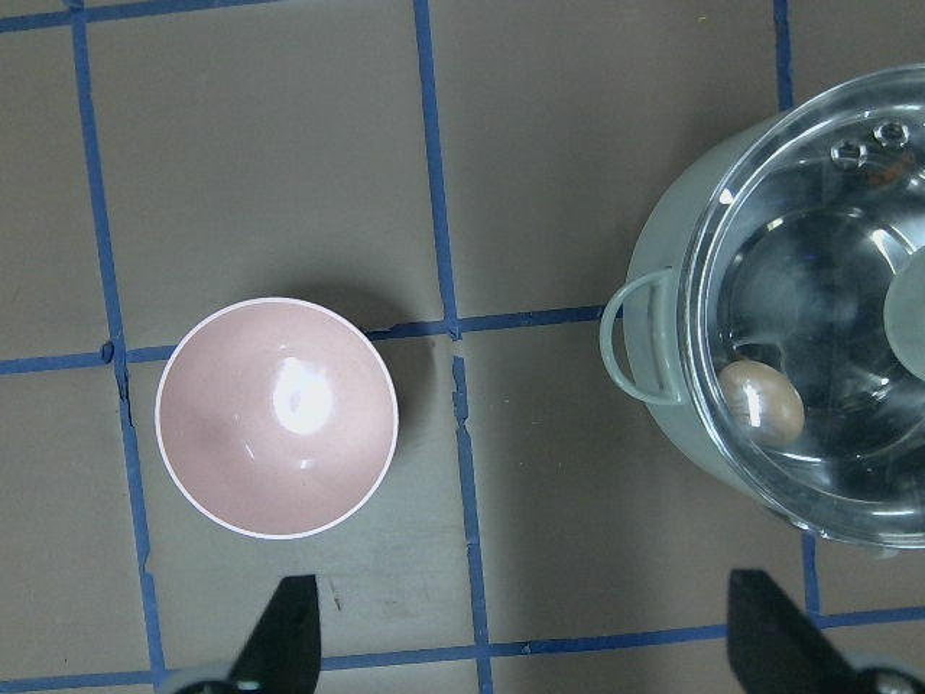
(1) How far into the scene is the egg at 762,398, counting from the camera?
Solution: 389 millimetres
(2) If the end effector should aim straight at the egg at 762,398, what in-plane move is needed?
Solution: 157 millimetres right, 3 millimetres up
